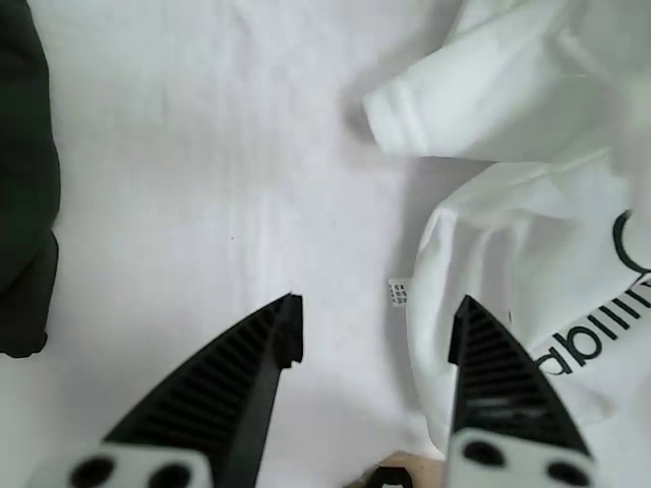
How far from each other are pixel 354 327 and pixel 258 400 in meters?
0.12

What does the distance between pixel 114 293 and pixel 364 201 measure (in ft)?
0.41

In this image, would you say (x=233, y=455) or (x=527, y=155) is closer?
(x=233, y=455)

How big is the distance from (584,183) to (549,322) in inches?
2.36

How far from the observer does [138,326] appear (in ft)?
0.73

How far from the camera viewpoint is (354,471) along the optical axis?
0.774 ft

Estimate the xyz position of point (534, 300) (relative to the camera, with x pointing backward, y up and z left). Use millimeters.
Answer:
(-200, -24, -91)

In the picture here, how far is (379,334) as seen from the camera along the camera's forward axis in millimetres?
218

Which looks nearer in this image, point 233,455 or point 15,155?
point 233,455

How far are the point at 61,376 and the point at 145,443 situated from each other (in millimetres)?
187

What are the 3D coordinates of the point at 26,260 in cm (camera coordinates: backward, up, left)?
(-20.3, -0.7, 13.1)

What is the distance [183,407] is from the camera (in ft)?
0.29

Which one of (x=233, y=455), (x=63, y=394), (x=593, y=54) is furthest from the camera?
(x=63, y=394)

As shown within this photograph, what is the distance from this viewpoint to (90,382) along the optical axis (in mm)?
232

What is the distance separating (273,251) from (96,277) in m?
0.09

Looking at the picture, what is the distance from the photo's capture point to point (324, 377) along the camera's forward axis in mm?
224

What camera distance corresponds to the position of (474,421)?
0.08 metres

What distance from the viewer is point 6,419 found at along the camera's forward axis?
0.787 ft

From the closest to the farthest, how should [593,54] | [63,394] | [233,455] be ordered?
[233,455]
[593,54]
[63,394]

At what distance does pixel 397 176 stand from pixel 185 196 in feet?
0.31

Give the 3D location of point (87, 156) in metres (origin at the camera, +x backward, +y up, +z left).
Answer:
(-0.206, 0.040, 0.105)

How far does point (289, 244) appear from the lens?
210 millimetres

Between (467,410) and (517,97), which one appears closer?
(467,410)
